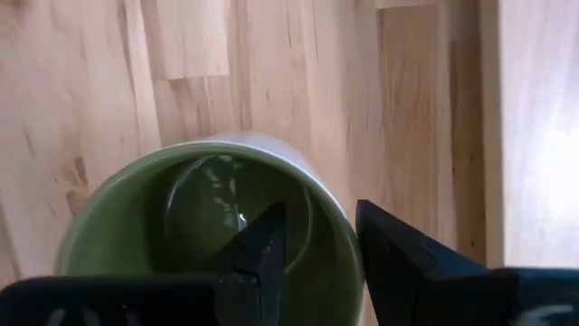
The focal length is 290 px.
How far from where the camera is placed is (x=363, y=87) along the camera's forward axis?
17.4cm

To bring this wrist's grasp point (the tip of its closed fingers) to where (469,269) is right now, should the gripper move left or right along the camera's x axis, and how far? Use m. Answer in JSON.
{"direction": "right", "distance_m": 0.025}

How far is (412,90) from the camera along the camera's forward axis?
0.579 ft

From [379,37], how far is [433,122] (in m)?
0.061

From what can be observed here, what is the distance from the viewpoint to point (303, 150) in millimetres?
175

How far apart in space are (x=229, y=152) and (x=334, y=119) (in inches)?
4.07

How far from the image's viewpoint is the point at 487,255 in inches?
6.11

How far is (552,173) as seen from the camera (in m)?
0.141

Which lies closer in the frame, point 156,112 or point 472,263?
point 472,263

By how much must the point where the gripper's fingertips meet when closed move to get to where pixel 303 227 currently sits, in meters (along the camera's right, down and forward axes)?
(-0.006, 0.016, 0.046)

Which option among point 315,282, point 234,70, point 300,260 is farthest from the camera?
point 234,70

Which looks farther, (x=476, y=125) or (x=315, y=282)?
(x=476, y=125)

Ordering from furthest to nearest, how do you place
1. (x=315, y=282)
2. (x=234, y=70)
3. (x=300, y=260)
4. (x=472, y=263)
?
(x=234, y=70), (x=300, y=260), (x=315, y=282), (x=472, y=263)

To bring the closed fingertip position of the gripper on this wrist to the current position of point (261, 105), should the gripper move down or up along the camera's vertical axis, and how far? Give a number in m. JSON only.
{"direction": "up", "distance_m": 0.052}

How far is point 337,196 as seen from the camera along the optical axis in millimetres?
180

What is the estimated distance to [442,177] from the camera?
18.4cm

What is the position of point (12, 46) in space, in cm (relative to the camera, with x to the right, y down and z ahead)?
(-15.2, -6.3, 15.6)

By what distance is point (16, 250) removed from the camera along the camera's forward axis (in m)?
0.168

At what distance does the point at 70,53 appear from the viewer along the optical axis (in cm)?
15.8

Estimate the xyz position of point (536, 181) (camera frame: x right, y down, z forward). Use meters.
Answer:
(0.118, 0.009, 0.141)

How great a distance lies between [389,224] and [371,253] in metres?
0.011

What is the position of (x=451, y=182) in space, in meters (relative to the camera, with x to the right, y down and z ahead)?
(0.100, 0.012, 0.185)

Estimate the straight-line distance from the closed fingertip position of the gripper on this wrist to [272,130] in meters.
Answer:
0.077

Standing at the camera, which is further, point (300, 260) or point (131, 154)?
point (131, 154)

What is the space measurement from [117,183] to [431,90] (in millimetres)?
172

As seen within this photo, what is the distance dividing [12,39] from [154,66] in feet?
0.242

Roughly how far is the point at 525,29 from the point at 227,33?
14.7cm
